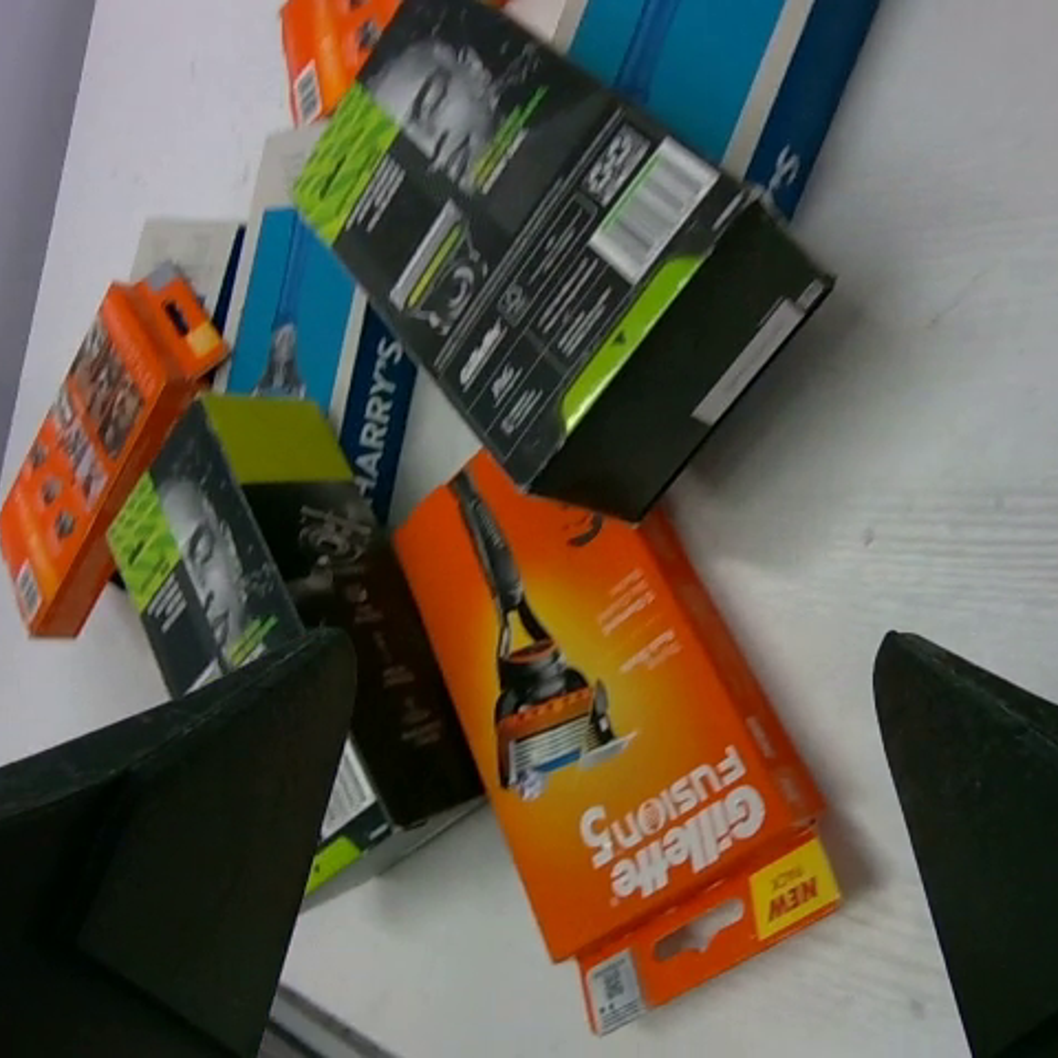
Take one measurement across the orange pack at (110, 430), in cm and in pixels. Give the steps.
Physical size ≈ 20.1 cm
Edges: (20, 604), (187, 283)
Size in pixels = √((187 - 20)² + (604 - 283)²) = 362 px
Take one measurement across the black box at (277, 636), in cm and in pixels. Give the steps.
Physical size ≈ 10.8 cm
Edges: (165, 683), (406, 584)
Size in pixels = √((406 - 165)² + (683 - 584)²) = 261 px
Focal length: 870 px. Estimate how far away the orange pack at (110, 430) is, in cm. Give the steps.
Depth = focal length · physical size / size in pixels = 870 · 20.1 / 362 = 48.3 cm
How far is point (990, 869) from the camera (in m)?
0.10
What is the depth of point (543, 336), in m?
0.23
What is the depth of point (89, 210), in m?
0.66
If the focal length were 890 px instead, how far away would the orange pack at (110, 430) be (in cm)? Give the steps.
Depth = focal length · physical size / size in pixels = 890 · 20.1 / 362 = 49.4 cm
